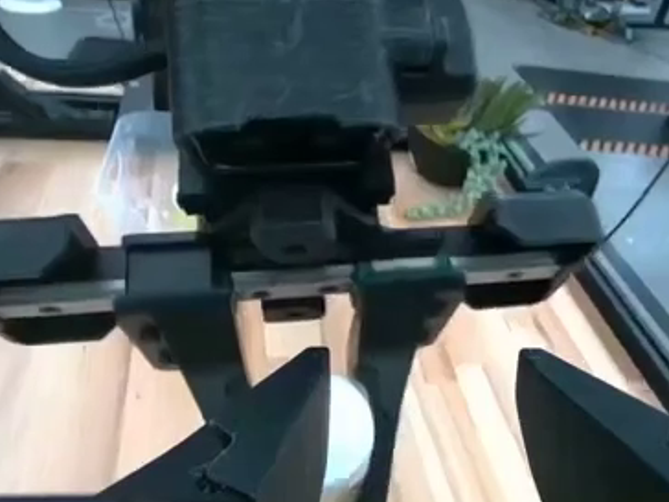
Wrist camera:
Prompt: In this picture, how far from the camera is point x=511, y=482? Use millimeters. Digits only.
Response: 377

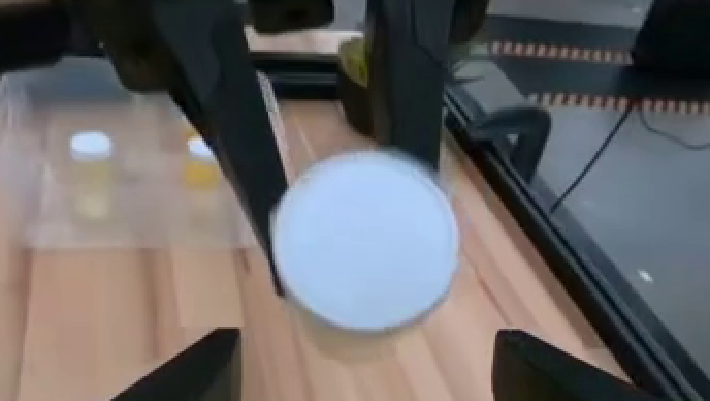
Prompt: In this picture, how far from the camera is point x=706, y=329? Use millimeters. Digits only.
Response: 1920

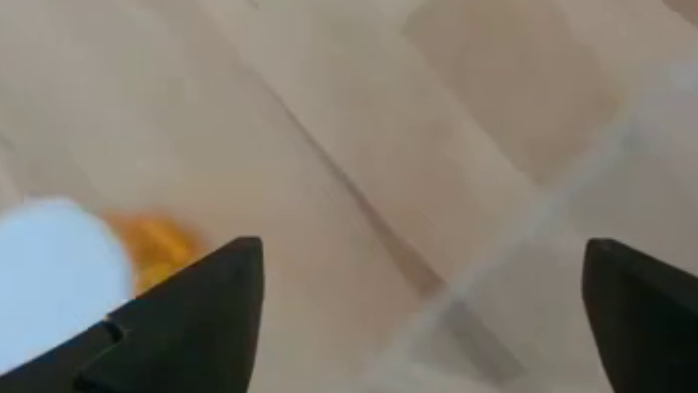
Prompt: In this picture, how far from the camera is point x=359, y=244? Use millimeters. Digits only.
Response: 224

